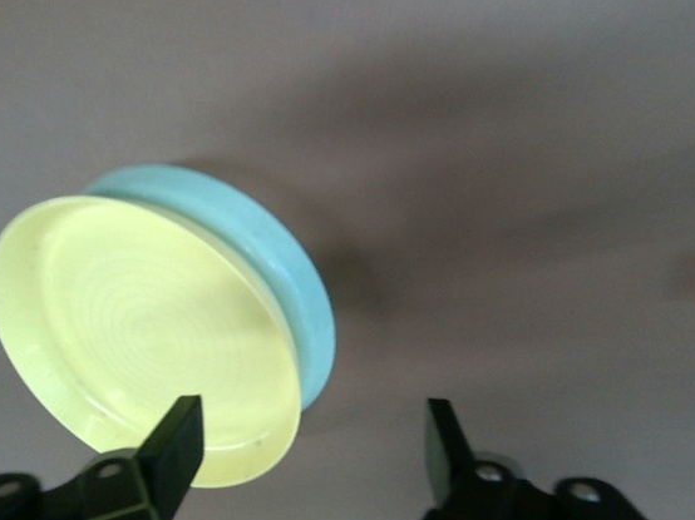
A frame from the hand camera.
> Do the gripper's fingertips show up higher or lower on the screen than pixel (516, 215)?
Lower
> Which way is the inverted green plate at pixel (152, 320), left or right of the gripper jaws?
Left
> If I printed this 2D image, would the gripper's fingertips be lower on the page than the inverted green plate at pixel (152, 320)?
Yes
